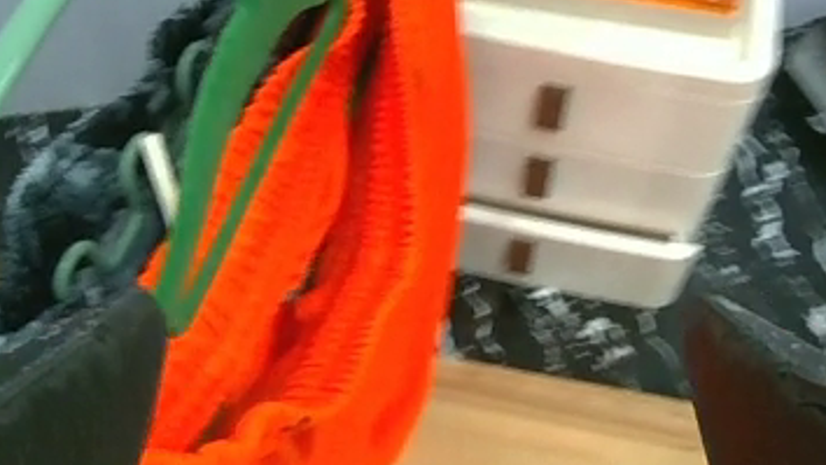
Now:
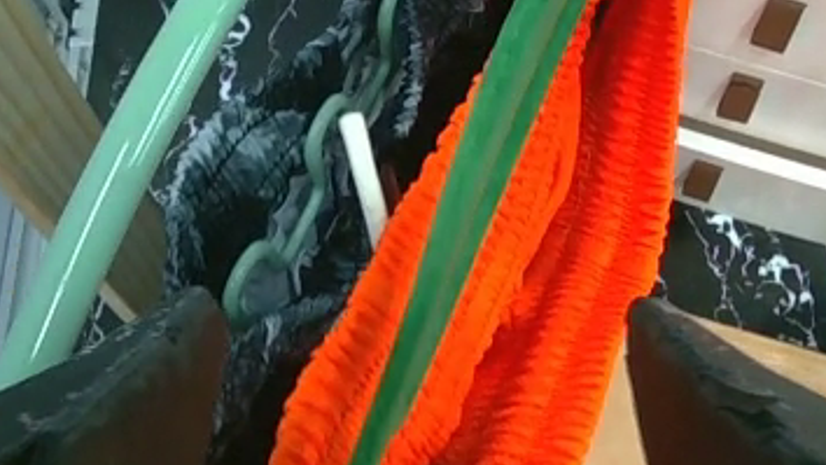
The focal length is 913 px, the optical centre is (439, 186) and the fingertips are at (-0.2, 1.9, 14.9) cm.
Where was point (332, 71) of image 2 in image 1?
[143, 118]
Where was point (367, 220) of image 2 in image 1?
[168, 219]
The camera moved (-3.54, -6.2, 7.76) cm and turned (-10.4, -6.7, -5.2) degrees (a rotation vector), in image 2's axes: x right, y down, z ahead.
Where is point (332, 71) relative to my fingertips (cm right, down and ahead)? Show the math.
Match in image 1: (143, 118)
Lens distortion: small
Corrected for the turn = (143, 118) rotated by (10.4, 6.7, 5.2) degrees = (265, -70)
Parallax in y = -70 − 71 = -141 px
Pixels from centre = -70 − 186 = -256 px
Depth = (focal length × move down − pixels from centre × move ahead) / parallax = (913 × (-6.2) − (-256) × 7.76) / (-141) = (-5660.6 − (-1986.56)) / (-141) = -3674.04 / (-141) = 26.1 cm
Right of the camera = (x − centre x) × depth / focal length = (332 − 439) × 26.1 / 913 = -3.1 cm
Down from the camera = (y − centre y) × depth / focal length = (71 − 186) × 26.1 / 913 = -3.3 cm
From the fingertips = (right, down, depth) − fingertips = (-3.1, -3.3, 26.1) − (-0.2, 1.9, 14.9) = (-2.9, -5.2, 11.2) cm
Between the fingers? no
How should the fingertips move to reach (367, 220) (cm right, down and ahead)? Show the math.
Match in image 1: (168, 219)
Lens distortion: small
Corrected for the turn = (168, 219) rotated by (10.4, 6.7, 5.2) degrees = (284, 34)
Parallax in y = 34 − 220 = -186 px
Pixels from centre = 34 − 186 = -152 px
Depth = (focal length × move down − pixels from centre × move ahead) / parallax = (913 × (-6.2) − (-152) × 7.76) / (-186) = (-5660.6 − (-1179.52)) / (-186) = -4481.08 / (-186) = 24.1 cm
Right of the camera = (x − centre x) × depth / focal length = (367 − 439) × 24.1 / 913 = -1.9 cm
Down from the camera = (y − centre y) × depth / focal length = (220 − 186) × 24.1 / 913 = 0.9 cm
From the fingertips = (right, down, depth) − fingertips = (-1.9, 0.9, 24.1) − (-0.2, 1.9, 14.9) = (-1.7, -1.0, 9.2) cm
Between the fingers? no
